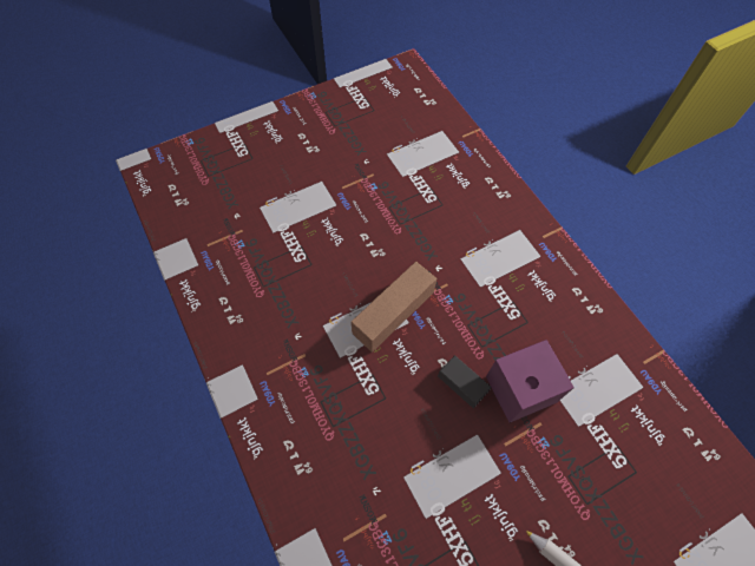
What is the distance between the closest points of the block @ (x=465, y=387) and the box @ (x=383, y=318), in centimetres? 7.7
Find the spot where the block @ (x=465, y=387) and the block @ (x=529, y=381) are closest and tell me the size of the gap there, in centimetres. 0.6
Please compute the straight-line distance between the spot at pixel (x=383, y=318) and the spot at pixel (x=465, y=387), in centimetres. 12.2
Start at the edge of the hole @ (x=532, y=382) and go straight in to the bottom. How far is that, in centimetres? 0.6
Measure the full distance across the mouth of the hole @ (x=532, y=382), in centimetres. 1.5
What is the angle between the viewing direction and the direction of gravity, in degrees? 27
